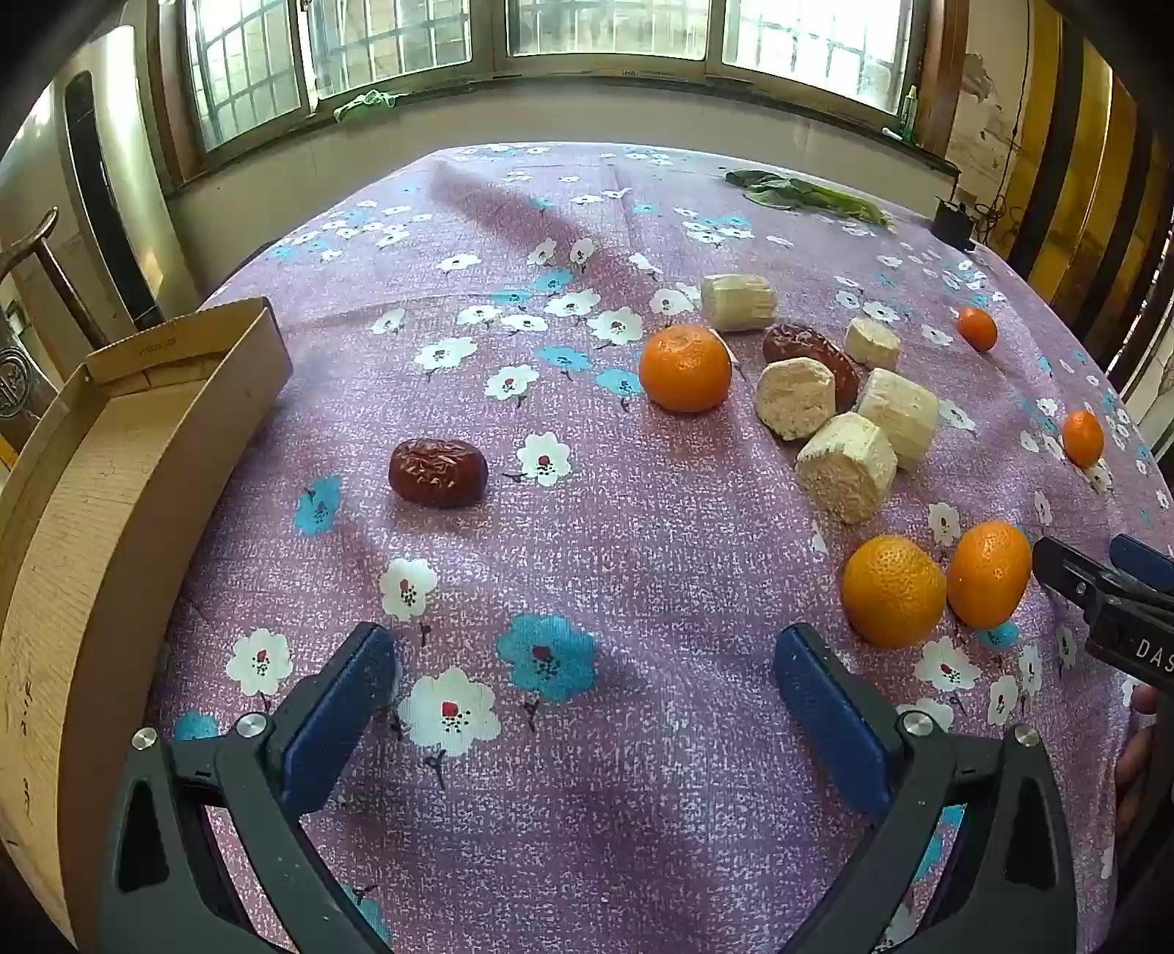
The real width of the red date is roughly 0.021 meters.
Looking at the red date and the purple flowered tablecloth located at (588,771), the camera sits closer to the purple flowered tablecloth.
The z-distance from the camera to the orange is 0.149 meters.
